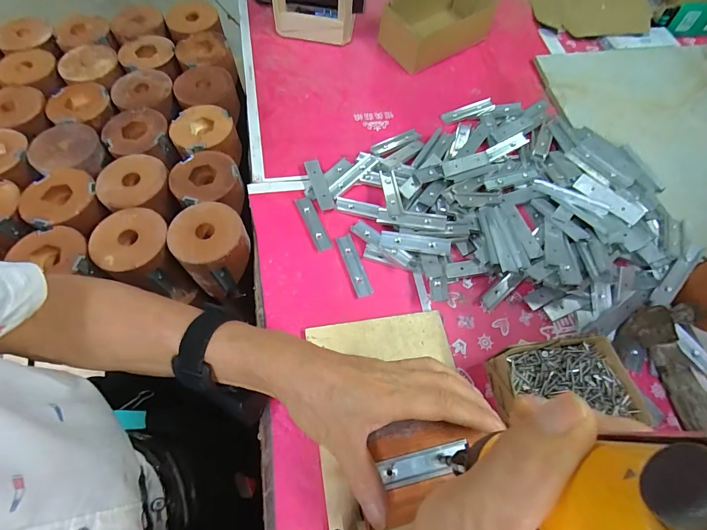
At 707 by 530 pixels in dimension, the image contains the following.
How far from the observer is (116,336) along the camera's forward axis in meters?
0.264

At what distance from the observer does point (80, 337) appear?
26.0 cm

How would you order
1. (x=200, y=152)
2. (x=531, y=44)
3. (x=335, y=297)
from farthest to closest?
(x=531, y=44) > (x=200, y=152) > (x=335, y=297)

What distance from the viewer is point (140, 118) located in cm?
45.6

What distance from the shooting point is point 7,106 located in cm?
46.2

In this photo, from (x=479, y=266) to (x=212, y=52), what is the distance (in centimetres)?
48.9

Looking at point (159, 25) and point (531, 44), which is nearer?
point (159, 25)

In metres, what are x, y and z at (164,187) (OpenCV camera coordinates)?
(-0.218, -0.089, 0.406)

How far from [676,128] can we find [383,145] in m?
0.446

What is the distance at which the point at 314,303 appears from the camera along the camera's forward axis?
0.384 m

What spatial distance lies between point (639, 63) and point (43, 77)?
0.918 meters

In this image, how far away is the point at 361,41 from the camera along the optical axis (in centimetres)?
58.7

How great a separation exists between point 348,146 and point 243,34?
0.288 m

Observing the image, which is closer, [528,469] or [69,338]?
[528,469]

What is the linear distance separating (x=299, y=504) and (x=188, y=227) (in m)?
0.296

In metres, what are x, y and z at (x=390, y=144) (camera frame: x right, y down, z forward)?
(0.051, -0.166, 0.488)

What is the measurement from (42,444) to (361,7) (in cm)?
64.7

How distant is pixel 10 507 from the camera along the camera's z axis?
175mm

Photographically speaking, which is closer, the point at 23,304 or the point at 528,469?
the point at 528,469

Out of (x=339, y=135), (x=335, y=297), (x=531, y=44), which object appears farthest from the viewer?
(x=531, y=44)

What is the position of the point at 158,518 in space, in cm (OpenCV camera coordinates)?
(-17.3, 22.6, 31.4)

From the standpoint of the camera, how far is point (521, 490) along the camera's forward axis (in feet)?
0.357

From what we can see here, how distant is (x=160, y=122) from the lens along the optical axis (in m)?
0.454
